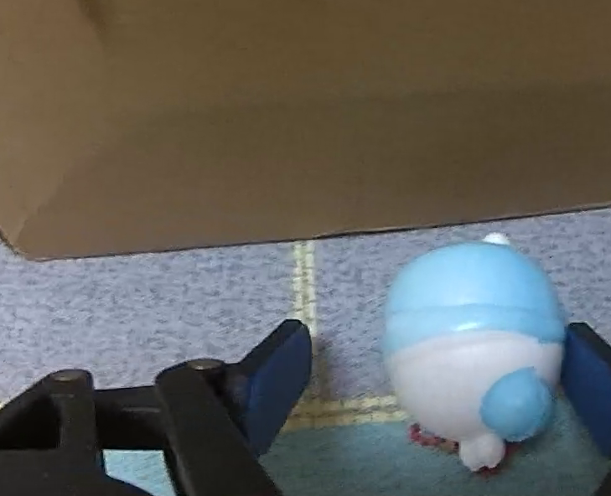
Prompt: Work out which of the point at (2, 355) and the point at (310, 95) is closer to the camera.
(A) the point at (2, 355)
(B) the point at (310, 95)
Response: B

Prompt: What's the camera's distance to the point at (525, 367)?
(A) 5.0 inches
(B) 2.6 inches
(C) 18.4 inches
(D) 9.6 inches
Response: A

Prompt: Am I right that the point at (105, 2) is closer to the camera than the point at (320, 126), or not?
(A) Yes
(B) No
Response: A

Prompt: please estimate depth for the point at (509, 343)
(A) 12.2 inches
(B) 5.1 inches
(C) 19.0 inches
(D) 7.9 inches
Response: B

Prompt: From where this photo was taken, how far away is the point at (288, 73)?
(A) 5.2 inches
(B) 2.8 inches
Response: A

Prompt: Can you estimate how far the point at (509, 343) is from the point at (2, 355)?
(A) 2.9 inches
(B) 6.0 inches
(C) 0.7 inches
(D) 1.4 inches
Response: B

